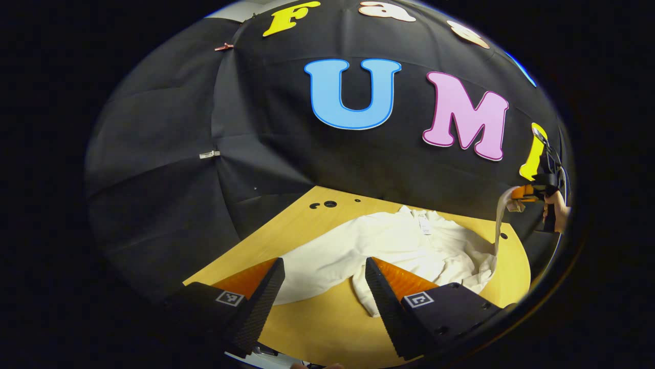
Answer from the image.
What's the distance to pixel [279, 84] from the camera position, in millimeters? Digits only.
545
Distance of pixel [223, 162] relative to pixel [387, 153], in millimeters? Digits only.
727
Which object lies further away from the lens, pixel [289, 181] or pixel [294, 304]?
pixel [289, 181]
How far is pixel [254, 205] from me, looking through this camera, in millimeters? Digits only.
801
